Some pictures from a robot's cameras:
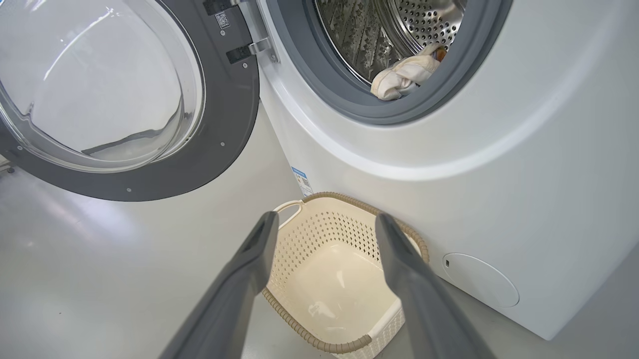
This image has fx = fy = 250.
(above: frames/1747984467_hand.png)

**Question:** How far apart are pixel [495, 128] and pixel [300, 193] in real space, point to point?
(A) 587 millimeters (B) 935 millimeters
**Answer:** (A)

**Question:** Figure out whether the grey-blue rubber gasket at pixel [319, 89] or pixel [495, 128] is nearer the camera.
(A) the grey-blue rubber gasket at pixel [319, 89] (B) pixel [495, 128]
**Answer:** (B)

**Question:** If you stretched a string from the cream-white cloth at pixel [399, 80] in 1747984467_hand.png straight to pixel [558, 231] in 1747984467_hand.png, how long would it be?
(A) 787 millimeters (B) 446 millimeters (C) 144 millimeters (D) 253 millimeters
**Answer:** (D)

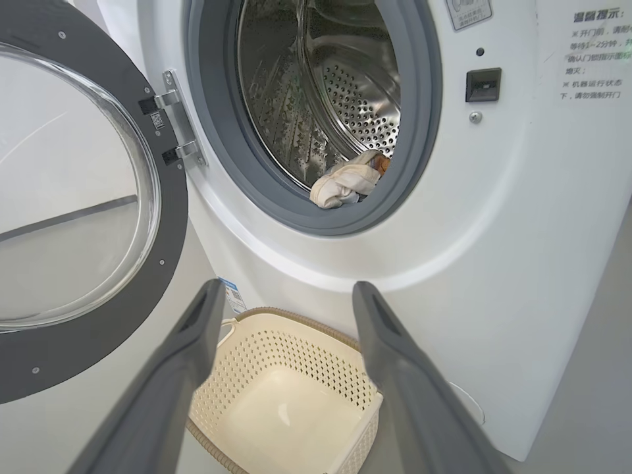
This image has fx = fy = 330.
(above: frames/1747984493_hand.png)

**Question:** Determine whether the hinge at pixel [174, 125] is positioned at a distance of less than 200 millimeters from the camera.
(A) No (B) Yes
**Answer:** (A)

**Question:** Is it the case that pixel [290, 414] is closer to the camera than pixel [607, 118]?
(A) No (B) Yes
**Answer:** (A)

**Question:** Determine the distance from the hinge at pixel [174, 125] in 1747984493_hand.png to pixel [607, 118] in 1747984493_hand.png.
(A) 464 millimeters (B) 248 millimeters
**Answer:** (A)

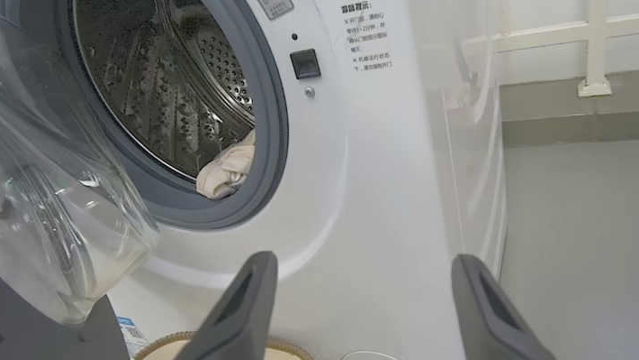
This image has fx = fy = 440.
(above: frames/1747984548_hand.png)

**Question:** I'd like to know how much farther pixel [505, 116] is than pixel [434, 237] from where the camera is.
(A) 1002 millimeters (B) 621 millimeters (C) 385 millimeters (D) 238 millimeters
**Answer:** (B)

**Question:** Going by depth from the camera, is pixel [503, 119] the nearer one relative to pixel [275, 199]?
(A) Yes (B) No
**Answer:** (B)

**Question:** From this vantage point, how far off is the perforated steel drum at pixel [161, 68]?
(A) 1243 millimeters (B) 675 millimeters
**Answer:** (B)

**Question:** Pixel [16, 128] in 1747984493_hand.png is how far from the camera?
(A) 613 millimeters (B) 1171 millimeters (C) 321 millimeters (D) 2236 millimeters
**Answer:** (C)

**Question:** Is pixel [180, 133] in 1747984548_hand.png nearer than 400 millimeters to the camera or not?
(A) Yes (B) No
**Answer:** (B)

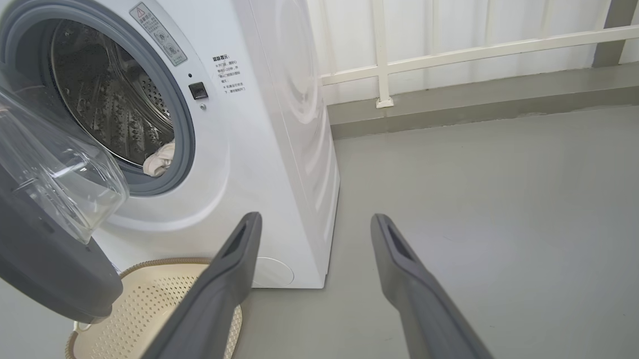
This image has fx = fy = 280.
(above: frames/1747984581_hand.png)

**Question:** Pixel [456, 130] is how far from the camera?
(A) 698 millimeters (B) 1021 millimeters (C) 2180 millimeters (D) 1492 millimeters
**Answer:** (B)

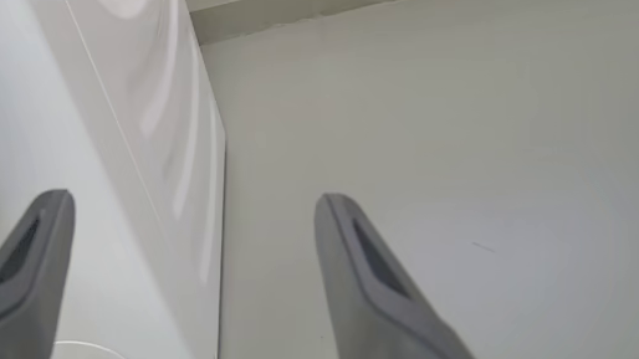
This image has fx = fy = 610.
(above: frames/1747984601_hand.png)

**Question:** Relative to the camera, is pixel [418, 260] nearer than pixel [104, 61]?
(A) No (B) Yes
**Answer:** (A)

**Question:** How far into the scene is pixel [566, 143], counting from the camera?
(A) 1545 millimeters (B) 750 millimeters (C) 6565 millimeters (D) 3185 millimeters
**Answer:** (B)

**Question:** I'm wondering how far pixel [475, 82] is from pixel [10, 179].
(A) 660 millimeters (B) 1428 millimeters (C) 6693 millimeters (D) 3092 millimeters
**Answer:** (A)

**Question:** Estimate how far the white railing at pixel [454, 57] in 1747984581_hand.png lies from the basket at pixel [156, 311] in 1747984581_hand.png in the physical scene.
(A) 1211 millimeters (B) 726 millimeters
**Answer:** (A)

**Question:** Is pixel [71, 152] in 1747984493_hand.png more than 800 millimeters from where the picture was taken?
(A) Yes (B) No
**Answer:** (B)

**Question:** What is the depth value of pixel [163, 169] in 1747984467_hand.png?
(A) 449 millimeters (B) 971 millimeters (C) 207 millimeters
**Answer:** (A)

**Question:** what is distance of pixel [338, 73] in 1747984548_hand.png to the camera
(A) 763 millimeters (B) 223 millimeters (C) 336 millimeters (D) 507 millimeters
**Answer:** (C)

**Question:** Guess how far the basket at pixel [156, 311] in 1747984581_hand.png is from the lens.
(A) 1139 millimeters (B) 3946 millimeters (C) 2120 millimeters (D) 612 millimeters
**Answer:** (D)

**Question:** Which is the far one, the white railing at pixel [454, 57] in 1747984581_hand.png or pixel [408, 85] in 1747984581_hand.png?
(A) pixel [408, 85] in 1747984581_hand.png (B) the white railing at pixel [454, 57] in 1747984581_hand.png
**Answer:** (A)

